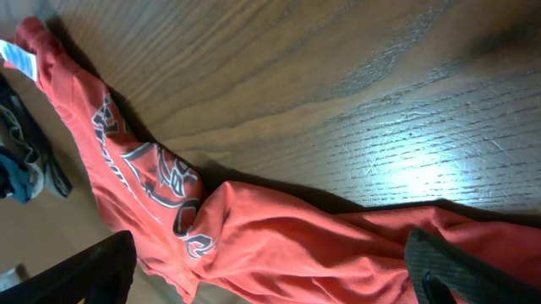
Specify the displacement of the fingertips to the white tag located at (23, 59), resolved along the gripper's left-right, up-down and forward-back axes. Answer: Left: 268 millimeters, up: 39 millimeters, forward: 237 millimeters
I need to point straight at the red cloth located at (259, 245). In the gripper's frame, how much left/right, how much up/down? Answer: Left: 8 millimeters, down: 107 millimeters
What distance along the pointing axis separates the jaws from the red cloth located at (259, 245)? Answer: 115 millimeters
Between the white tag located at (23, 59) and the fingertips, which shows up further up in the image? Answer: The white tag located at (23, 59)
